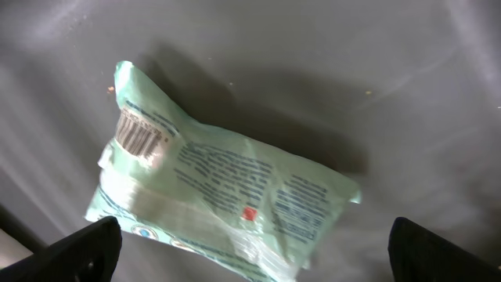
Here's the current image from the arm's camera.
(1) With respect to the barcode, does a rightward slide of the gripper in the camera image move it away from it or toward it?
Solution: away from it
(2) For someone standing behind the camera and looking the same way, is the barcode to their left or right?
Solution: left
